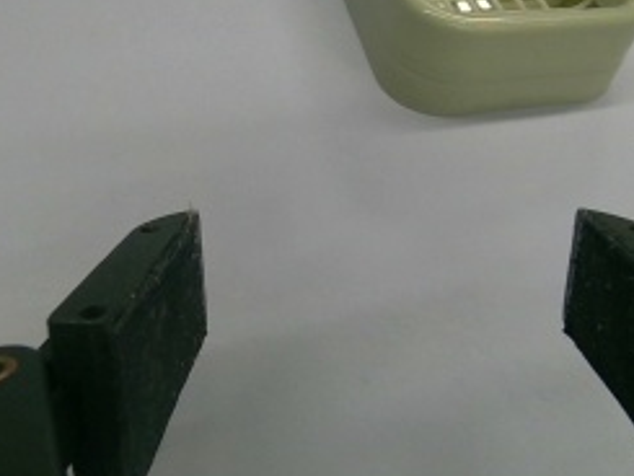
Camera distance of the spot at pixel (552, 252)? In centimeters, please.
15 centimeters
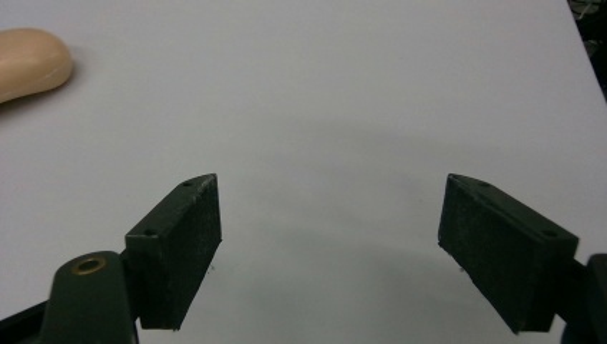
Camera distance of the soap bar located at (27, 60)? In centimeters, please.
17 centimeters
